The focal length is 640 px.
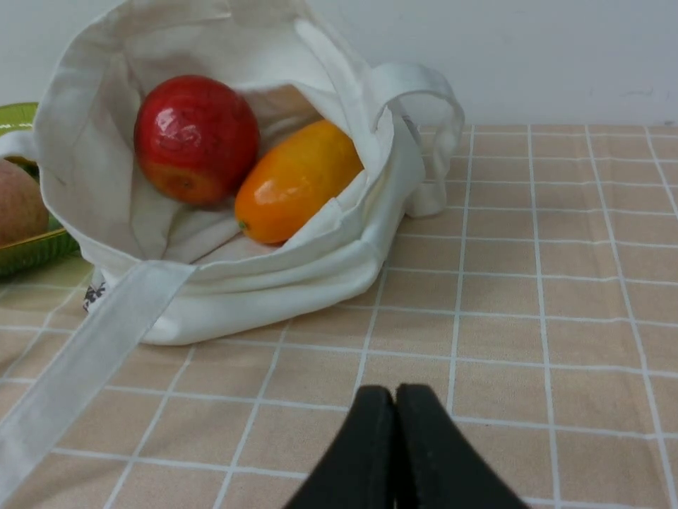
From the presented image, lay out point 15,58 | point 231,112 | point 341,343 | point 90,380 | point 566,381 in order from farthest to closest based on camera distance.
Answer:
point 15,58, point 231,112, point 341,343, point 566,381, point 90,380

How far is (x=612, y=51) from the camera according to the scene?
20.54 inches

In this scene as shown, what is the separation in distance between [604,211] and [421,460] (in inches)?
15.97

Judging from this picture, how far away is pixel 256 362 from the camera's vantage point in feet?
1.167

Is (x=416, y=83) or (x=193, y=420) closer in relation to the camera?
(x=193, y=420)

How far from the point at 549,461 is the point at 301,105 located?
284mm

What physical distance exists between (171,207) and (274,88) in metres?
0.108

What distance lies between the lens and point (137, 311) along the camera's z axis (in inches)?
11.74

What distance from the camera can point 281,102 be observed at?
449mm

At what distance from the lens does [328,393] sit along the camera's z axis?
33.1cm

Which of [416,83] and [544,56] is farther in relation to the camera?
[544,56]

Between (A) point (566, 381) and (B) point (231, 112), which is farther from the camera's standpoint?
(B) point (231, 112)

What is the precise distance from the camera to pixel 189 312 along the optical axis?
1.121ft

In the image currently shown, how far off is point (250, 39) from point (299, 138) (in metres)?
0.073

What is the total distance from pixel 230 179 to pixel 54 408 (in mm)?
197

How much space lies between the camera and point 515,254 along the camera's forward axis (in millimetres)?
415

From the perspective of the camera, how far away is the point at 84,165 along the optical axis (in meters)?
0.389

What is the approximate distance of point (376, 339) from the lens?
360 millimetres

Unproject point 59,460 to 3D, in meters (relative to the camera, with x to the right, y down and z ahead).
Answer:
(-0.133, 0.099, 0.314)

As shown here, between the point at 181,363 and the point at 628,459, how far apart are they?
233mm

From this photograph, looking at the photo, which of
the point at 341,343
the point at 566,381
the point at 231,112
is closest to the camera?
the point at 566,381

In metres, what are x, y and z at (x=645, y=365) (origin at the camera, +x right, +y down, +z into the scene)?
(0.159, 0.057, 0.324)

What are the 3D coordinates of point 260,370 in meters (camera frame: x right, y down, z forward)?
(-0.042, 0.063, 0.350)
